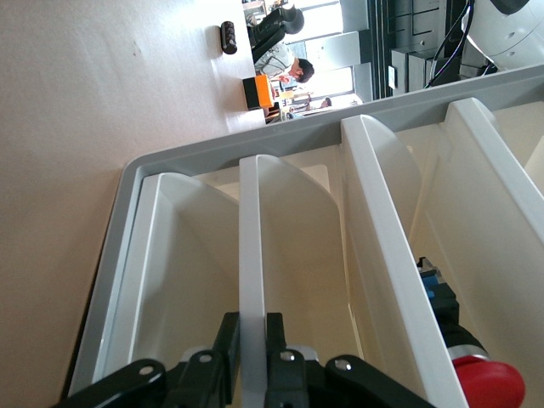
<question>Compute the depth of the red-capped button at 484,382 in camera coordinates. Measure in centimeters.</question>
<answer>The camera is 12.1 cm from the red-capped button at 484,382.</answer>
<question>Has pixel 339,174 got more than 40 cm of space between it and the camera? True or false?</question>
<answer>false</answer>
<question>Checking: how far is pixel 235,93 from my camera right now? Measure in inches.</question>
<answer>Estimated at 28.8 in.</answer>
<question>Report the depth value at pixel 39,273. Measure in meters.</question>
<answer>Around 0.141 m.</answer>
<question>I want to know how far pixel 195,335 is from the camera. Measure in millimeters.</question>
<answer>It's 232 mm away.</answer>
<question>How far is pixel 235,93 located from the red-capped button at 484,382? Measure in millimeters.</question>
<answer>Somewhere around 708 mm.</answer>
